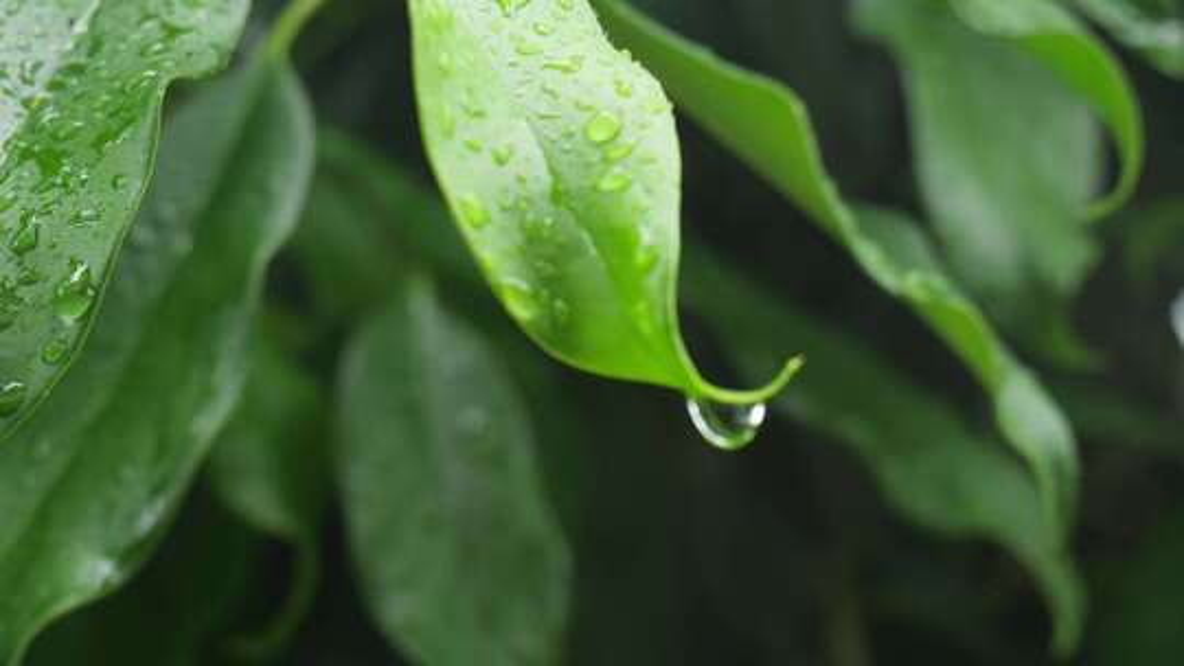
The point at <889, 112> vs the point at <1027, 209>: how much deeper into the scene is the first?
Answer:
approx. 0.049 m
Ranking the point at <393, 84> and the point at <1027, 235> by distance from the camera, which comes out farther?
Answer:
the point at <393, 84>
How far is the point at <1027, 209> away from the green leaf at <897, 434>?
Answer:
approx. 0.028 m
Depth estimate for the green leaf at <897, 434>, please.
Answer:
approx. 0.247 m
